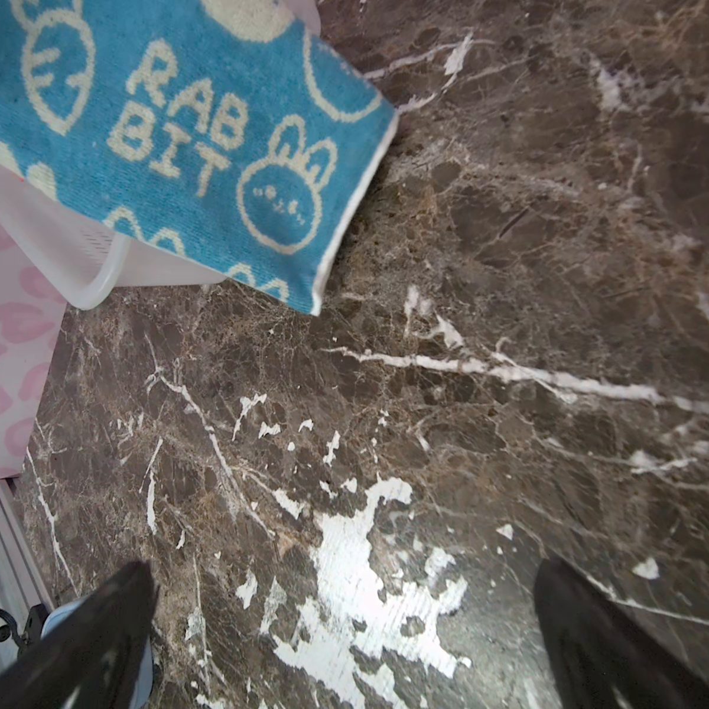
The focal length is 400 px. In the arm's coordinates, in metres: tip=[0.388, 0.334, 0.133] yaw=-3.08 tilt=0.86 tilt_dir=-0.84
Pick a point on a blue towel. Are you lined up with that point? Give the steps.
Blue towel: pixel (181, 116)
Where the gripper would land, going straight down: (485, 502)
Offset right in the picture ≈ -0.109 m
Offset up in the picture ≈ 0.179 m
Picture right, in the arm's axes = (cos(yaw), sin(yaw)) = (cos(-3.08), sin(-3.08)) = (-0.998, -0.062)
Picture up, in the arm's axes = (-sin(yaw), cos(yaw)) = (0.062, -0.998)
Move = offset right × picture right + offset up × picture up = -0.109 × (-0.998, -0.062) + 0.179 × (0.062, -0.998) = (0.120, -0.172) m
Target = tip + move = (0.388, 0.334) + (0.120, -0.172) = (0.508, 0.162) m
Length of the move = √(0.120² + (-0.172)²) = 0.210 m
Lined up (within 0.02 m)? 0.210 ≥ 0.02, so no
